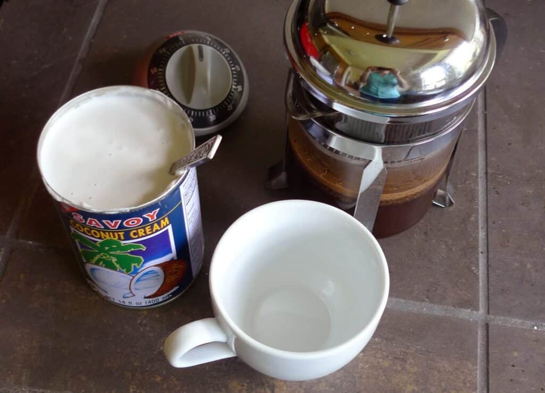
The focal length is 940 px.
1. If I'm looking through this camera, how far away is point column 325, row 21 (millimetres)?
Looks like 470 millimetres.
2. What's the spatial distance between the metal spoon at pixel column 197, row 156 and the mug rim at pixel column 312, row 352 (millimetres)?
Estimated: 108 millimetres.
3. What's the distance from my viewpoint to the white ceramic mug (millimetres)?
Looks like 535 millimetres.
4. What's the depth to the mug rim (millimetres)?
Depth: 444 millimetres.
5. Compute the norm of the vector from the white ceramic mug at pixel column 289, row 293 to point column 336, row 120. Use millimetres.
I'd say 108 millimetres.
